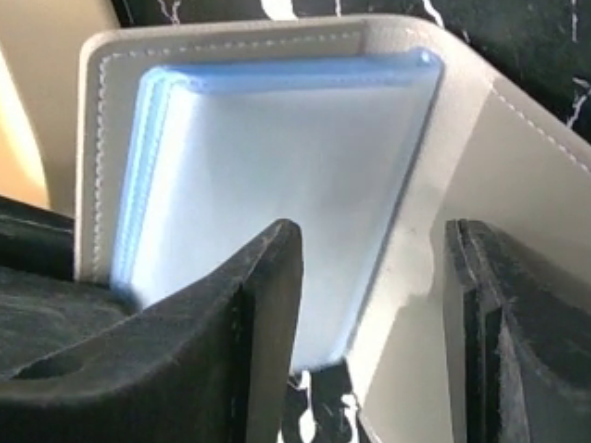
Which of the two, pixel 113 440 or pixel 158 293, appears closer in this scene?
pixel 113 440

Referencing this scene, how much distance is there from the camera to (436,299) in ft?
0.539

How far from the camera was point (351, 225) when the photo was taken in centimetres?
16.6

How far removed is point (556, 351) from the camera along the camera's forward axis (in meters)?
0.076

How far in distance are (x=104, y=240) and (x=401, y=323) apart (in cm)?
6.9

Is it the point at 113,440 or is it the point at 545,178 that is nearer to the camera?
the point at 113,440

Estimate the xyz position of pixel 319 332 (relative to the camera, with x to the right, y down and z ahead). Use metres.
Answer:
(0.007, 0.028, 0.188)

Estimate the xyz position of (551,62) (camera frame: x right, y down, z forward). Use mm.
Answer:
(53, -33, 143)

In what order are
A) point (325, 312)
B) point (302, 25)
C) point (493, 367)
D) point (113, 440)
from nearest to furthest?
point (113, 440) < point (493, 367) < point (302, 25) < point (325, 312)

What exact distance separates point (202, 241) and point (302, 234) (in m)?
0.022

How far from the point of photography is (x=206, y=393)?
81mm

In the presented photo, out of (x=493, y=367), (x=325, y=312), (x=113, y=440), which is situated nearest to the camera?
(x=113, y=440)

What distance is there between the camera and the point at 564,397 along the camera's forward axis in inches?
2.06

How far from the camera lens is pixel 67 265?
17.3 cm

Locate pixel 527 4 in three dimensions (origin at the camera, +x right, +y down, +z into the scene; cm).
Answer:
(4.8, -4.5, 14.2)

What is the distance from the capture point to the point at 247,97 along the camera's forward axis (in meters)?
0.134

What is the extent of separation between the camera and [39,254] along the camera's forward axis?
0.169 metres

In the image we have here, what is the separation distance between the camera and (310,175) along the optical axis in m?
0.151

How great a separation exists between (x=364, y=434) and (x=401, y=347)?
63mm

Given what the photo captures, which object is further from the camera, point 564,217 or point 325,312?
point 325,312

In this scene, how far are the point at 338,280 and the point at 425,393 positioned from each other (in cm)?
3.3

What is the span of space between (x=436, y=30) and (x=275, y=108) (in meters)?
0.045
